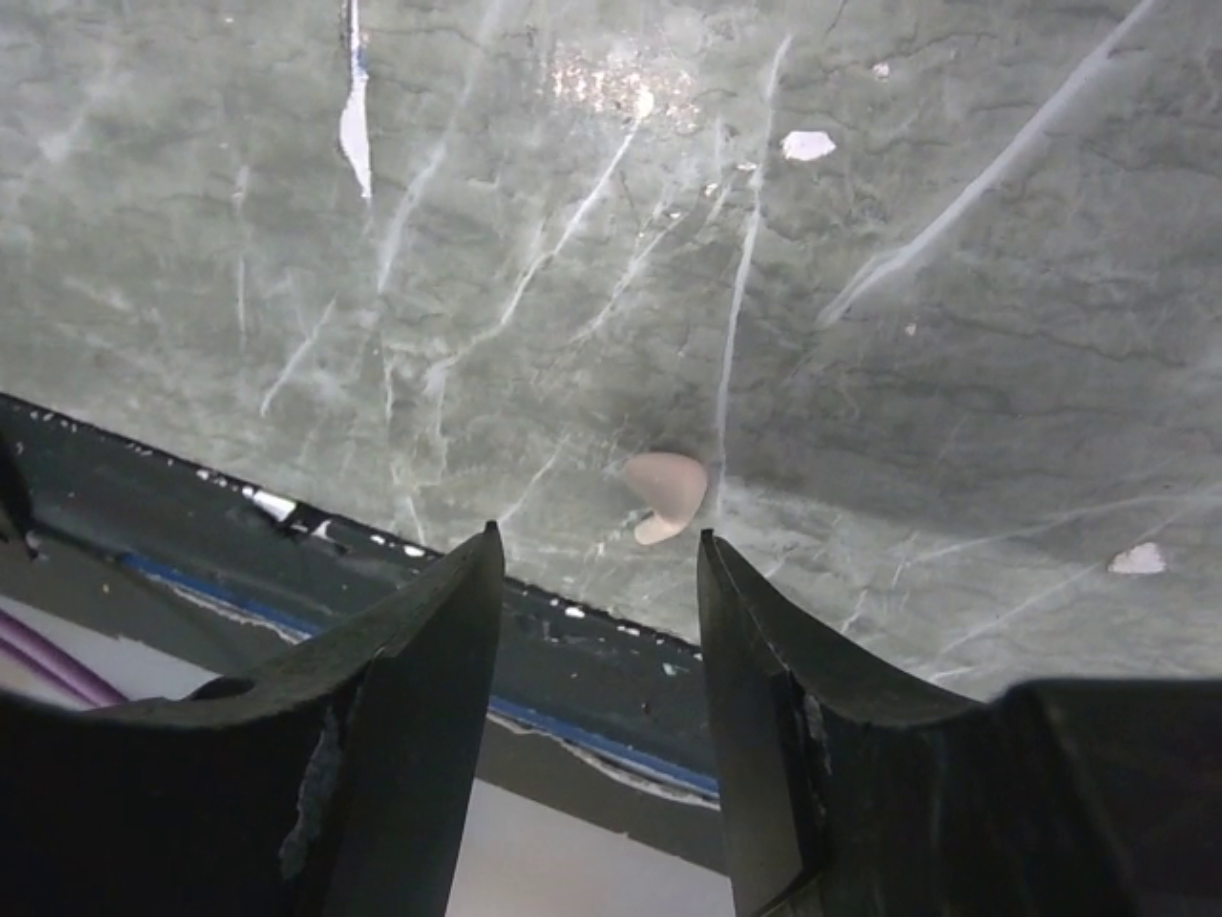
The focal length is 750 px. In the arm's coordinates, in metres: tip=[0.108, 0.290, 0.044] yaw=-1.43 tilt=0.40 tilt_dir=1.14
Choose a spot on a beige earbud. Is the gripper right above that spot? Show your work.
Beige earbud: at (673, 482)
Where the gripper would land: (646, 460)
Error right in the picture ≈ 0.006 m
Error up in the picture ≈ -0.005 m
Picture right, in the arm's axes = (cos(yaw), sin(yaw)) = (cos(-1.43), sin(-1.43)) = (0.140, -0.990)
Picture up, in the arm's axes = (-sin(yaw), cos(yaw)) = (0.990, 0.140)
Move = error right * picture right + error up * picture up = 0.006 * (0.140, -0.990) + (-0.005) * (0.990, 0.140) = (-0.004, -0.007) m
Goal = tip + move = (0.108, 0.290) + (-0.004, -0.007) = (0.104, 0.283) m
Length of the move = sqrt((-0.004)^2 + (-0.007)^2) = 0.008 m
Lined up (within 0.02 m)? 0.008 < 0.02, so yes
